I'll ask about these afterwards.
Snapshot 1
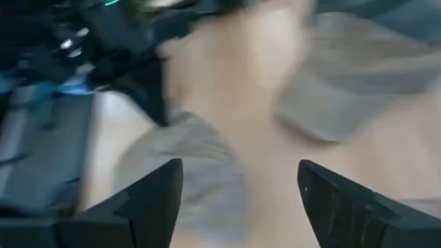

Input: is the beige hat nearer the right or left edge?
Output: right
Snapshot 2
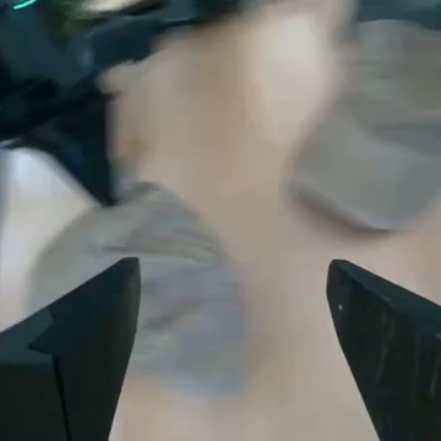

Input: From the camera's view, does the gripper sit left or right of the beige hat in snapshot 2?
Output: left
